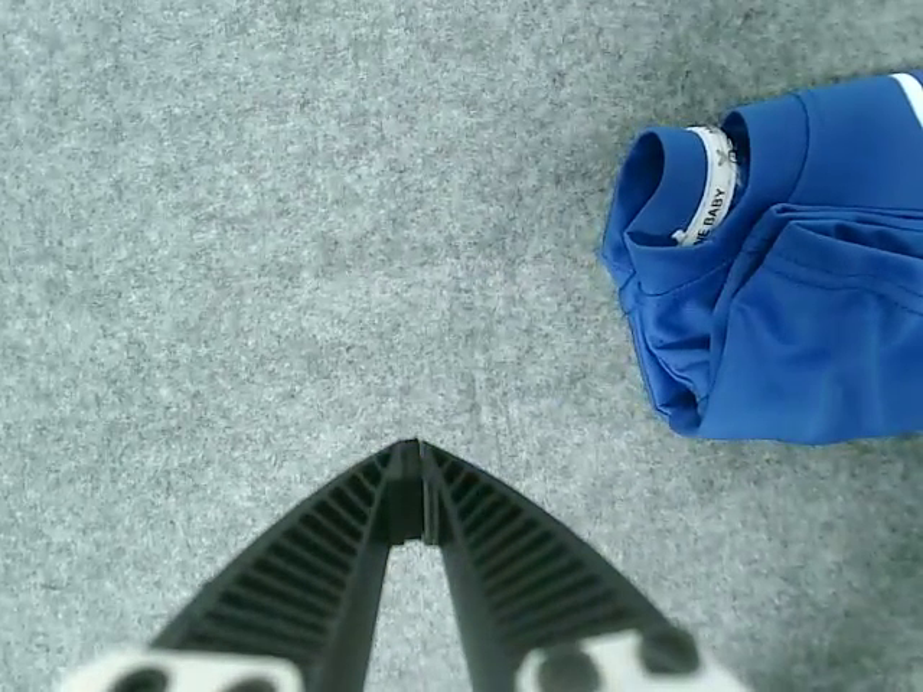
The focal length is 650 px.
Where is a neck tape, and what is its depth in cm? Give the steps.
Pixel: (713, 180)
Endpoints: (701, 240), (716, 128)
Apparent size = √((716 - 701)² + (240 - 128)²) = 113 px
Real size ≈ 3.9 cm
Depth = focal length × real size / apparent size = 650 × 3.9 / 113 = 22.4 cm
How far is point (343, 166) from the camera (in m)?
0.266
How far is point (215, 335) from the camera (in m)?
0.280
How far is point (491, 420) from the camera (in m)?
0.263
